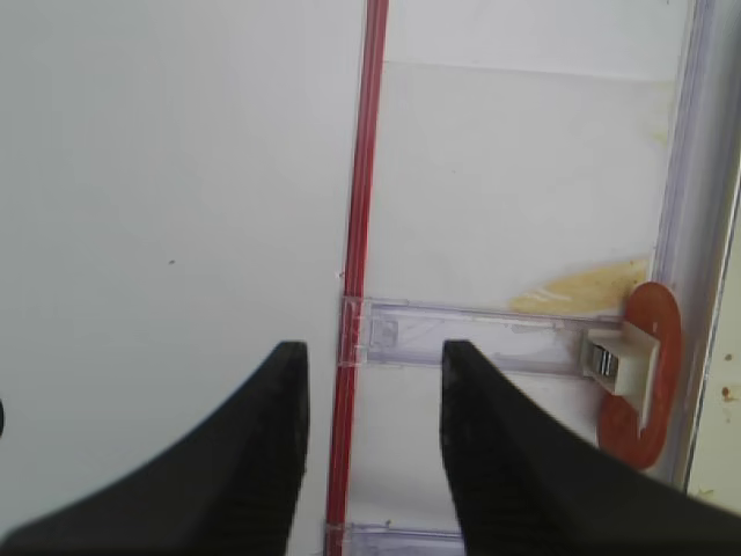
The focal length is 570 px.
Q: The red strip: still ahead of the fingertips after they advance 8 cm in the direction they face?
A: Yes.
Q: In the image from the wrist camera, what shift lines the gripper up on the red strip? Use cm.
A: Translate 2.0 cm to the left and 18.7 cm down.
